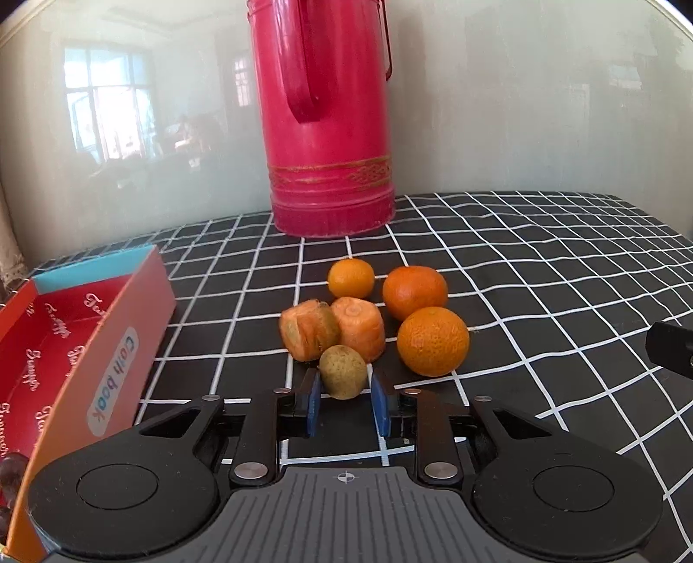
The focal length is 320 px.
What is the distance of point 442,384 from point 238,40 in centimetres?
46.6

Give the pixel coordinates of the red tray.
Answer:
(64, 346)

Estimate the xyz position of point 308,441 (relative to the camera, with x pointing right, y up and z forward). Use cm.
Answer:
(-1.7, -6.6, 14.0)

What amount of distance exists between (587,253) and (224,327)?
34.9cm

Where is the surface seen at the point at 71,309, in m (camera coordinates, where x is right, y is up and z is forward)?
(-0.260, -0.010, 0.225)

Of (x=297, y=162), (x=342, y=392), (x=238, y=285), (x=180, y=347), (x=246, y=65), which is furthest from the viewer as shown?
(x=246, y=65)

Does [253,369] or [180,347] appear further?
[180,347]

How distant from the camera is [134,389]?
0.517ft

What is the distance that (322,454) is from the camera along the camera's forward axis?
13.4 centimetres

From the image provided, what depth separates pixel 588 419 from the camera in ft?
0.408

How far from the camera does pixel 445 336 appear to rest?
153mm

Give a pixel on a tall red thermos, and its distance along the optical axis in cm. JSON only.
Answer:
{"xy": [323, 116], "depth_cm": 26.4}

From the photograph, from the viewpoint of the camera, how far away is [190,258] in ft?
1.060

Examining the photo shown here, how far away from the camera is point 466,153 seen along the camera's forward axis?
42.2cm

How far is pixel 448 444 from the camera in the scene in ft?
0.231

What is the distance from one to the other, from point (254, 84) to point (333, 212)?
0.771ft

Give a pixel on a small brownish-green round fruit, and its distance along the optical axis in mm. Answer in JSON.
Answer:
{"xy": [342, 370], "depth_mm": 142}

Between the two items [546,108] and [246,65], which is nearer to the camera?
[246,65]

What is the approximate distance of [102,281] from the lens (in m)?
0.221

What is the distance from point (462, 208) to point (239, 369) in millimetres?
324
